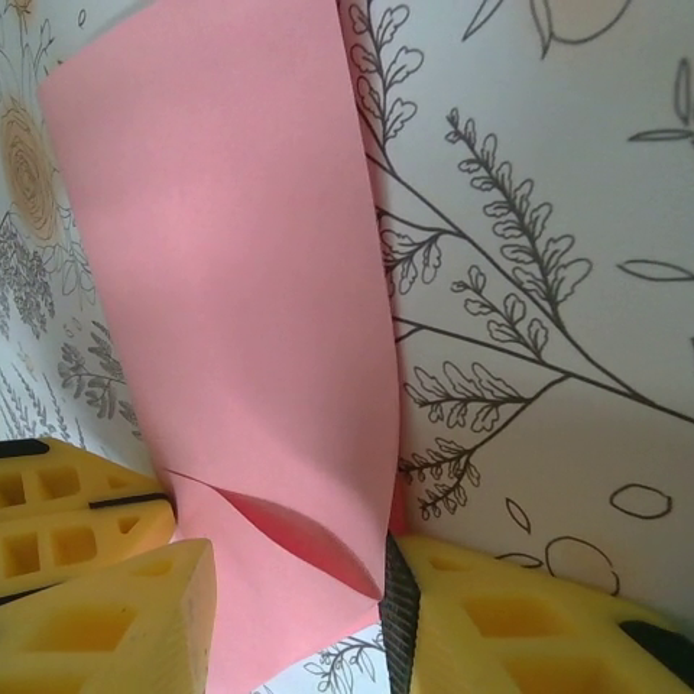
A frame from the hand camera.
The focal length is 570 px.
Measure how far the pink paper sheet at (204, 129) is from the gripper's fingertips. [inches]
Around 3.0 inches
